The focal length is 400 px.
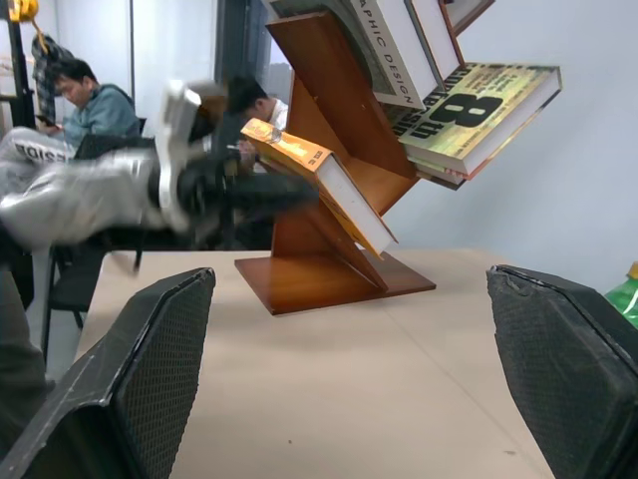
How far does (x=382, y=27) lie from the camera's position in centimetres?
38.5

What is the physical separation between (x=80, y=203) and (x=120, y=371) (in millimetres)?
345

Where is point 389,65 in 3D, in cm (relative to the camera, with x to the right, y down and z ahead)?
(8.3, -18.9, 42.5)

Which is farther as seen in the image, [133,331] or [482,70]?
[482,70]

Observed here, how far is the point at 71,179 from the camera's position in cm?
35.0

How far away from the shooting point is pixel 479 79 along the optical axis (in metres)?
0.514

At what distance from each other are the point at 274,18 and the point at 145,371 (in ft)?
1.846

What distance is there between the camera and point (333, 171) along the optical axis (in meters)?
0.440

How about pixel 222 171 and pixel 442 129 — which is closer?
pixel 222 171

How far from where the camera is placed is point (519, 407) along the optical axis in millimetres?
86

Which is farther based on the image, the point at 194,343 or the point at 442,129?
the point at 442,129

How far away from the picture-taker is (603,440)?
6.0cm

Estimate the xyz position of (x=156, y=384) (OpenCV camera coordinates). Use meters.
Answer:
(-0.027, 0.025, 0.068)

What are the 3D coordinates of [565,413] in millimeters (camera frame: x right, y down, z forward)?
(45, 31, 69)

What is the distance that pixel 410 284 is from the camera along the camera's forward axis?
63.4 centimetres

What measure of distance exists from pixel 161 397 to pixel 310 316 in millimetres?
468

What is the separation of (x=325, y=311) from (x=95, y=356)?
1.612 ft

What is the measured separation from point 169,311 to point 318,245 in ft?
2.101

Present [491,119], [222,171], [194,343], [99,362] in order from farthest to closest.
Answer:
[491,119] → [222,171] → [194,343] → [99,362]

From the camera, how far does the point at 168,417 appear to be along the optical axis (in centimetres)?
7.2

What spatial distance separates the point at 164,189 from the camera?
0.335 m

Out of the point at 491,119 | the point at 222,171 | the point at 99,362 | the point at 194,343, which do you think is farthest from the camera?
the point at 491,119

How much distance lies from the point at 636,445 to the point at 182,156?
0.340m
